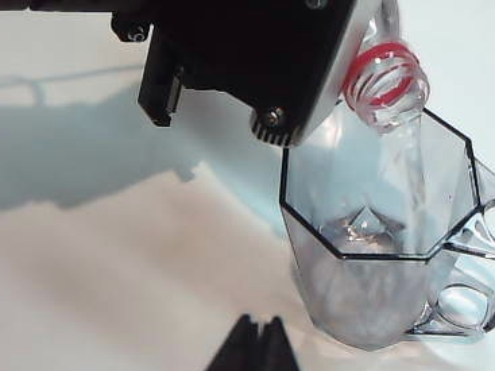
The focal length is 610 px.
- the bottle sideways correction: 3 cm right
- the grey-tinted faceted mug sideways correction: 3 cm right
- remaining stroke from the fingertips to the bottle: 13 cm
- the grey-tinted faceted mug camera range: 22 cm
